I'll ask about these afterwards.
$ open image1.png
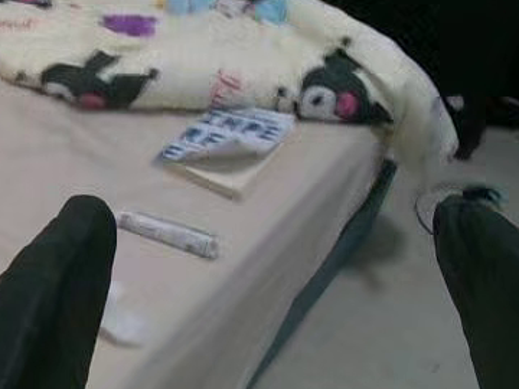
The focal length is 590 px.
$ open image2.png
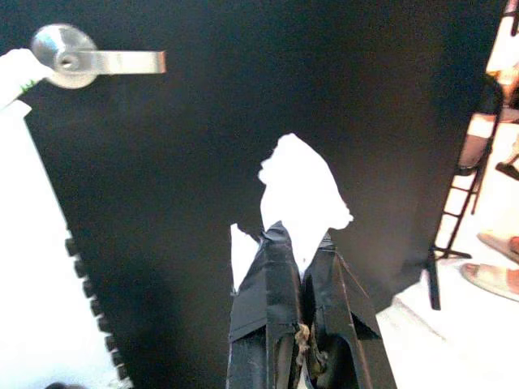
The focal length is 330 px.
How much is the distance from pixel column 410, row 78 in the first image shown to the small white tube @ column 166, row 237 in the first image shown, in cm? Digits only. 50.8
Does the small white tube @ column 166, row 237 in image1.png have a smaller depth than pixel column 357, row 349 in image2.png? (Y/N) N
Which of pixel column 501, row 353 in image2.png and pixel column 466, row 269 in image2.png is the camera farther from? pixel column 466, row 269 in image2.png
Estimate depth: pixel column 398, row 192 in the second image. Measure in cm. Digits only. 83.1
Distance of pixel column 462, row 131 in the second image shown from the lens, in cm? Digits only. 87.1
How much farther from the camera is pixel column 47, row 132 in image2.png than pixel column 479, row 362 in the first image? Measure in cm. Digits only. 29.2
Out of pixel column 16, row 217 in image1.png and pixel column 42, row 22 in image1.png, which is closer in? pixel column 16, row 217 in image1.png
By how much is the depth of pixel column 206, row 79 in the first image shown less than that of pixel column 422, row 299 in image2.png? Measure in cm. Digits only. 15.8
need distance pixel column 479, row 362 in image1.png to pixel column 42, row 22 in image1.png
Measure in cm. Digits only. 111.0
